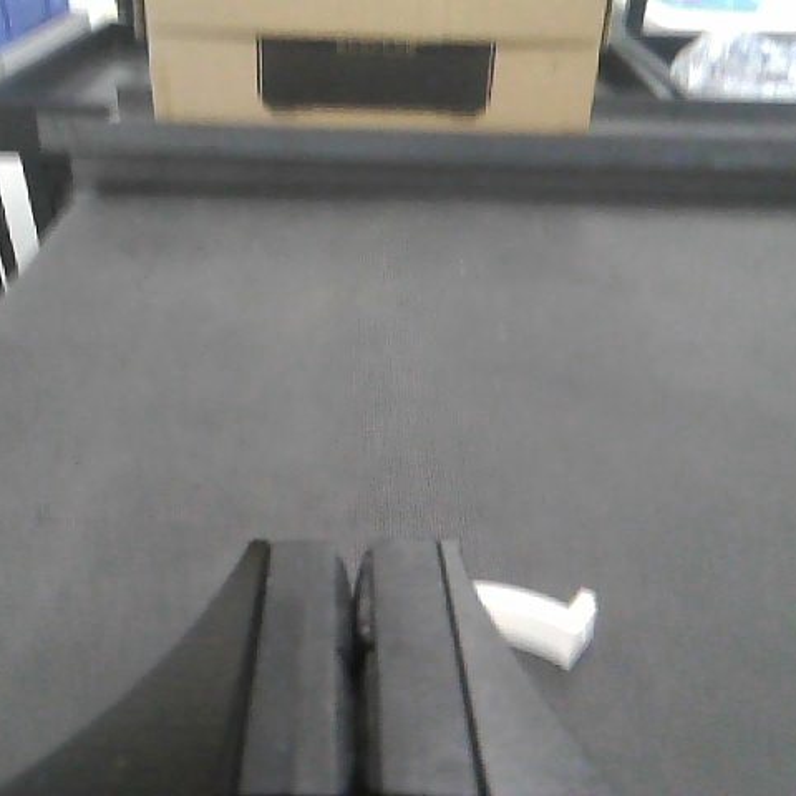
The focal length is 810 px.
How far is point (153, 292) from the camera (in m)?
0.72
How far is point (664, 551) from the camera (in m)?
0.47
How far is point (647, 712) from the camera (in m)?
0.39
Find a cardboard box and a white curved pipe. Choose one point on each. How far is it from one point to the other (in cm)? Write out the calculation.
Cardboard box: pixel (431, 65), depth ≈ 84.7 cm
White curved pipe: pixel (539, 626), depth ≈ 41.1 cm
Offset across the image ≈ 44.1 cm
Depth offset = 84.7 - 41.1 = 43.6 cm
Distance = sqrt(offset across the image^2 + depth offset^2) = sqrt(44.1^2 + 43.6^2) = 62.0 cm
